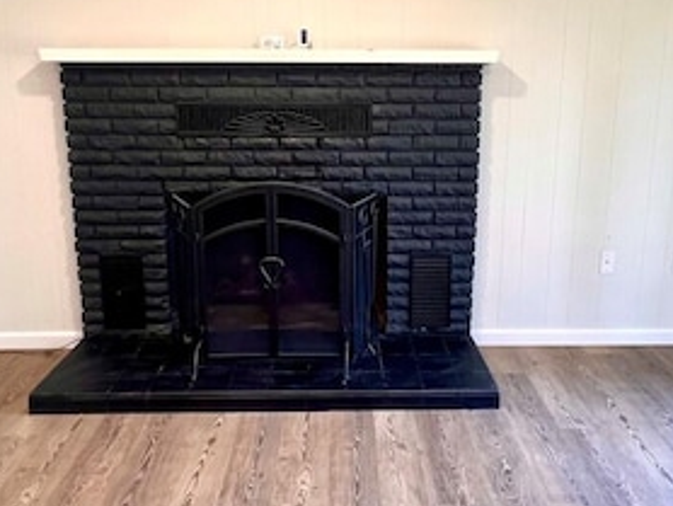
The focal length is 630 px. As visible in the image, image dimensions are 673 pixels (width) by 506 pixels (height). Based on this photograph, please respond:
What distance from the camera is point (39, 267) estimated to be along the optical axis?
3039mm

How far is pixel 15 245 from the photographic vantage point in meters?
3.01

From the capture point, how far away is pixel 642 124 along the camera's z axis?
286 centimetres

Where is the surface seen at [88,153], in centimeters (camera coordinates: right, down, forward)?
(-110, -46, 281)

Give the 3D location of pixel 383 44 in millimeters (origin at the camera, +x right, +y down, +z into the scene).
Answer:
(218, -953, 2768)

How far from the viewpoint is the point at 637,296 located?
10.2 feet

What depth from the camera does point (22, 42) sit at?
2.75 meters

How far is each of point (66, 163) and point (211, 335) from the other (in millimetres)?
1032

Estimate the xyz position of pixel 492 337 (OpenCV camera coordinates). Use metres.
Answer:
(0.78, 0.40, 3.17)

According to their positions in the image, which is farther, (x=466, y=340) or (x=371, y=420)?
(x=466, y=340)

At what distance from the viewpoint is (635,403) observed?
8.66 feet

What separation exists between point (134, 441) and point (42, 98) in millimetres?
1548

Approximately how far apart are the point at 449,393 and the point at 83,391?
1.47m

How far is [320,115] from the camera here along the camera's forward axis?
276 cm

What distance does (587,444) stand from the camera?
237cm

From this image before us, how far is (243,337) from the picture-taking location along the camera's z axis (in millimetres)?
2849

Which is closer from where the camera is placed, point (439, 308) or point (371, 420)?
point (371, 420)

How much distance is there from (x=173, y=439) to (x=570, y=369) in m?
1.76

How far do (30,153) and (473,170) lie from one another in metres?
2.02

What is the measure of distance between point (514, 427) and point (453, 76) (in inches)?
58.2
